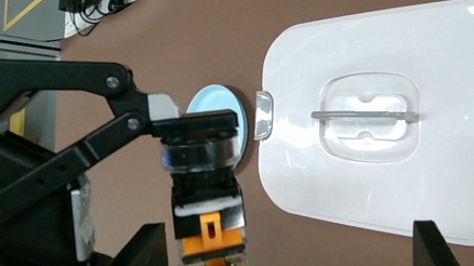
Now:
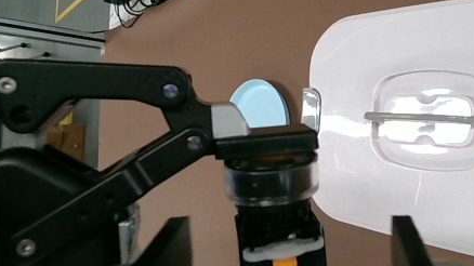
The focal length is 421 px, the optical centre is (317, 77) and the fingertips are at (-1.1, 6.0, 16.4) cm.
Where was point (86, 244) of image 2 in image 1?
[43, 208]
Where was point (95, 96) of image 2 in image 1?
[49, 90]
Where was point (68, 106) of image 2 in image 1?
[25, 98]
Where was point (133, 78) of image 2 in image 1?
[81, 73]
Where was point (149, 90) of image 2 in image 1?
[95, 82]
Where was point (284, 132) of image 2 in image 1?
[209, 114]
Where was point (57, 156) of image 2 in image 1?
[17, 139]
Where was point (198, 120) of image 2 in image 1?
[137, 106]
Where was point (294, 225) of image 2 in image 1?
[218, 188]
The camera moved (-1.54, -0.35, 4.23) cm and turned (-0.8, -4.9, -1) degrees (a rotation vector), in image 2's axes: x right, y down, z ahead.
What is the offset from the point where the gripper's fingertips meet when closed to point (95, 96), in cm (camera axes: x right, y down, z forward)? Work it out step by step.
Same point in image 1: (49, 90)
Lens distortion: too large to triangulate
Estimated depth ≈ 16.4 cm
Right of the camera = (x − centre x) × depth ÷ focal length = (95 − 317) × 16.4 ÷ 421 = -8.6 cm
Down from the camera = (y − centre y) × depth ÷ focal length = (96 − 77) × 16.4 ÷ 421 = 0.7 cm
Offset = (right, down, depth) − fingertips = (-8.6, 0.7, 16.4) − (-1.1, 6.0, 16.4) = (-7.5, -5.3, 0.0) cm
Between the fingers? no
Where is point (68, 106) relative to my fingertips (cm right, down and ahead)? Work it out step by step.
Same point in image 1: (25, 98)
Lens distortion: too large to triangulate
Estimated depth ≈ 16.7 cm
Right of the camera = (x − centre x) × depth ÷ focal length = (68 − 317) × 16.7 ÷ 421 = -9.9 cm
Down from the camera = (y − centre y) × depth ÷ focal length = (106 − 77) × 16.7 ÷ 421 = 1.2 cm
Offset = (right, down, depth) − fingertips = (-9.9, 1.2, 16.7) − (-1.1, 6.0, 16.4) = (-8.8, -4.8, 0.3) cm
Between the fingers? no
